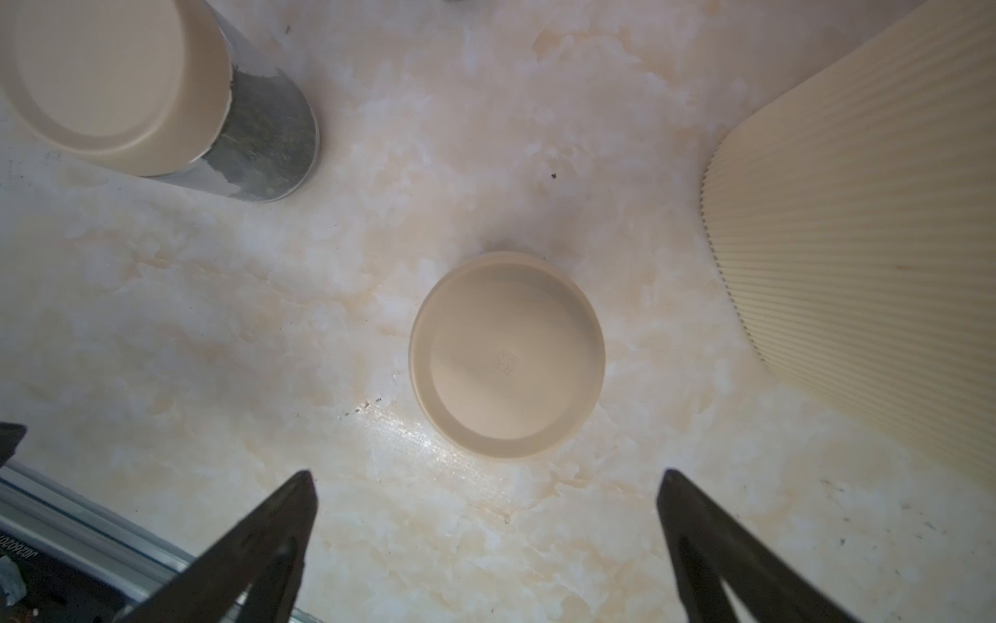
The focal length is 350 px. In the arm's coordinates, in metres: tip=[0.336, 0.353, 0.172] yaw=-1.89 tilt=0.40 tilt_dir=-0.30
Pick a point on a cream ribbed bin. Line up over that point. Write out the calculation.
Cream ribbed bin: pixel (861, 270)
Spot straight below the gripper: (490, 424)
Gap right in the picture ~ 0.160 m
Gap up in the picture ~ 0.058 m
Picture right, in the arm's axes = (cos(yaw), sin(yaw)) = (cos(-1.89), sin(-1.89)) = (-0.314, -0.949)
Picture up, in the arm's axes = (-sin(yaw), cos(yaw)) = (0.949, -0.314)
Move = gap right * picture right + gap up * picture up = 0.160 * (-0.314, -0.949) + 0.058 * (0.949, -0.314) = (0.005, -0.170) m
New position = tip + move = (0.336, 0.353) + (0.005, -0.170) = (0.341, 0.183) m
Length of the move = sqrt(0.005**2 + (-0.170)**2) = 0.170 m
Lined up already (within 0.02 m)? 0.170 >= 0.02, so no
